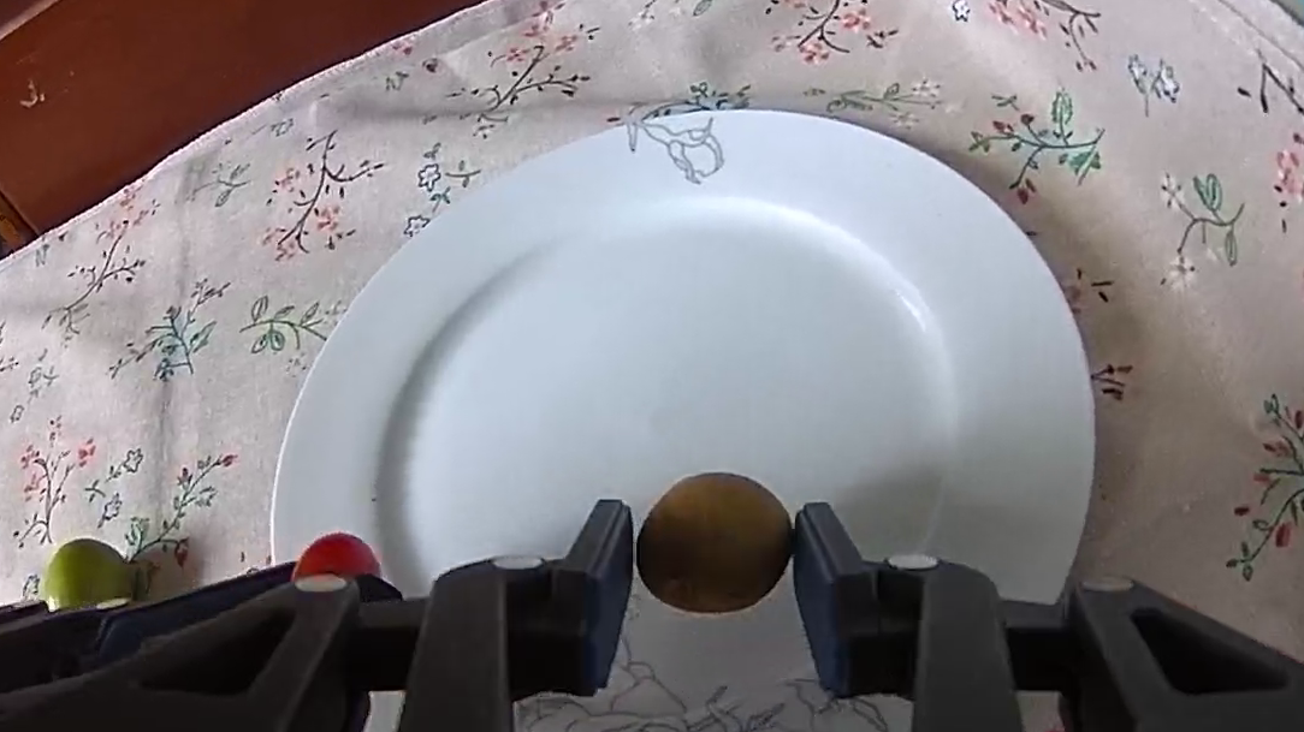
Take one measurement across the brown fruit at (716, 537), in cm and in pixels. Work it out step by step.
True span ≈ 2.4 cm
Endpoints: (692, 613), (738, 474)
Span in the image = √((738 − 692)² + (613 − 474)²) = 146 px
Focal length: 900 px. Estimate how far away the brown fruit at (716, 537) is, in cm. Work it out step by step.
Depth = focal length × true span ÷ span in the image = 900 × 2.4 ÷ 146 = 14.8 cm
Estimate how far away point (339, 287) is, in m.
0.281
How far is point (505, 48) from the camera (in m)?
0.342
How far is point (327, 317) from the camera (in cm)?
27.4
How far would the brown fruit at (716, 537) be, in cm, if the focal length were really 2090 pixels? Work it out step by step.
Depth = focal length × true span ÷ span in the image = 2090 × 2.4 ÷ 146 = 34.4 cm
